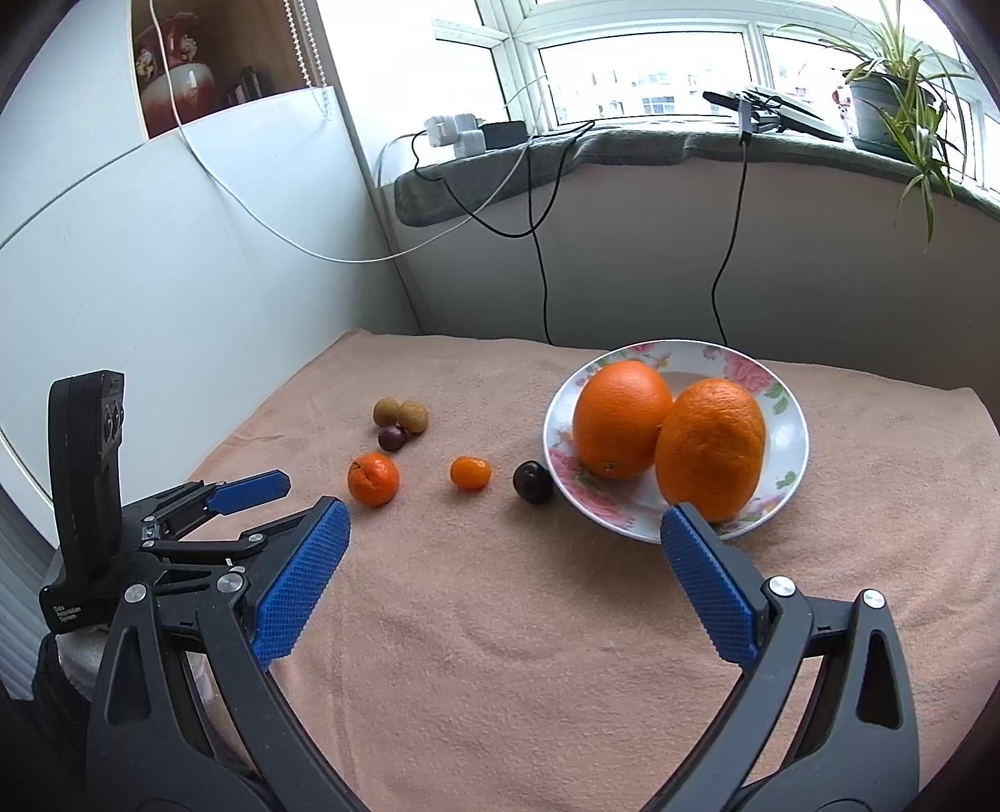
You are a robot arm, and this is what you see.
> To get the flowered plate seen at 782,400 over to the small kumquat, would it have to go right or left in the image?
Left
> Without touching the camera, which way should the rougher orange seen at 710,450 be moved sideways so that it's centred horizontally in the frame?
Left
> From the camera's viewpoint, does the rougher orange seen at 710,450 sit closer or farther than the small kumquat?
Closer
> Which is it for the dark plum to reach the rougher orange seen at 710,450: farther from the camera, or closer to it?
Closer
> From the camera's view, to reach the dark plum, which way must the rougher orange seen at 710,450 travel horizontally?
Left
